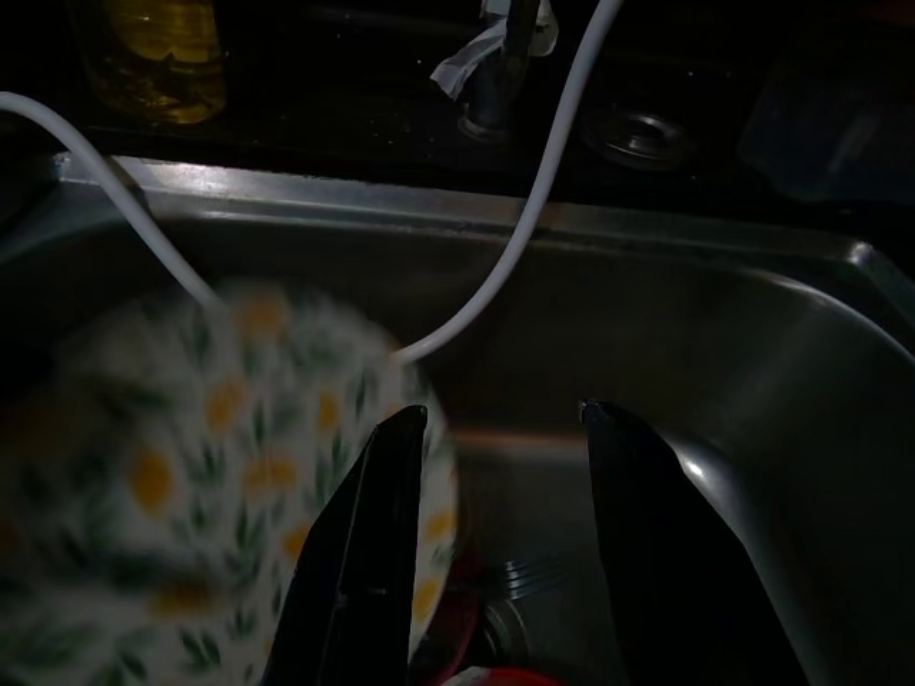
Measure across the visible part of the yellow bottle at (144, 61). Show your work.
True size ≈ 7.8 cm
Endpoints: (85, 61), (222, 61)
Size in the image = 222 - 85 = 137 px
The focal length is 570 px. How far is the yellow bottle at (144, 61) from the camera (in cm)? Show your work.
Distance = focal length * true size / size in the image = 570 * 7.8 / 137 = 32.5 cm
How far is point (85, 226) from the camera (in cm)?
30.4
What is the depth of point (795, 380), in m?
0.366
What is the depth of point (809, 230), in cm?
37.1
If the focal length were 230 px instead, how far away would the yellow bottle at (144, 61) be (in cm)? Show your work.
Distance = focal length * true size / size in the image = 230 * 7.8 / 137 = 13.1 cm
